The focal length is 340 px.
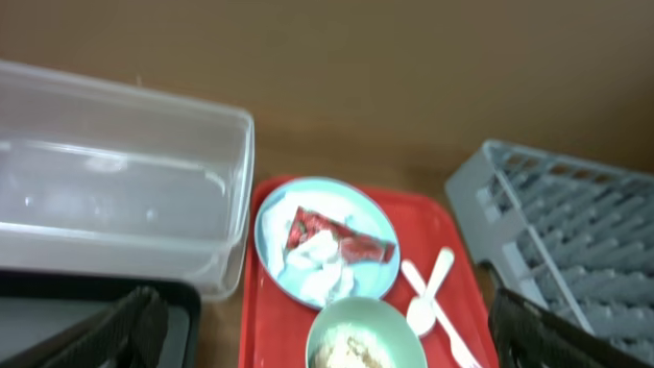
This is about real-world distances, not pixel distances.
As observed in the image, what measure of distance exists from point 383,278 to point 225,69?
38.6 cm

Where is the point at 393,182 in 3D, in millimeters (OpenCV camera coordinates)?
(109, -2, 554)

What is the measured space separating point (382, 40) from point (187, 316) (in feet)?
1.475

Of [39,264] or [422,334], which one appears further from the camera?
[422,334]

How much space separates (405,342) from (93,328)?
1.056 feet

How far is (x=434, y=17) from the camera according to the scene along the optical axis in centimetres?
49.2

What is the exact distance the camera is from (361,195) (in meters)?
0.476

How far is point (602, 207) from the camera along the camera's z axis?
62.8cm

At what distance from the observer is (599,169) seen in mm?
607

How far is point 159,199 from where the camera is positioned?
1.305 ft

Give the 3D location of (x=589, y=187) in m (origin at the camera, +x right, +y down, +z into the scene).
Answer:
(0.488, 0.006, 0.620)

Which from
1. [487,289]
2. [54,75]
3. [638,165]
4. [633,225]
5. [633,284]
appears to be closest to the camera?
[54,75]

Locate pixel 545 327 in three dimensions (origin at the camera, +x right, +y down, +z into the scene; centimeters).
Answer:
(4.6, 3.0, 7.0)

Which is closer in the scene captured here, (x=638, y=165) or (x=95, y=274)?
(x=95, y=274)

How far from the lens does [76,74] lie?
50.8 centimetres

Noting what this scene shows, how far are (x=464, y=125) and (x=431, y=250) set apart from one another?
29.6cm

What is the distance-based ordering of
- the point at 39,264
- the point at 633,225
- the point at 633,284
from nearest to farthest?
the point at 39,264 < the point at 633,284 < the point at 633,225

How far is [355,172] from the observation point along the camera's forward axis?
541 mm

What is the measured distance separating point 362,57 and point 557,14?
0.982 ft

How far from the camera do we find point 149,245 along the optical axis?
10.18 inches

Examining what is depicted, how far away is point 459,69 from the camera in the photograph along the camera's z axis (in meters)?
0.560

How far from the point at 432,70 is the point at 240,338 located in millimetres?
483

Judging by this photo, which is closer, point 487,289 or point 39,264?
point 39,264
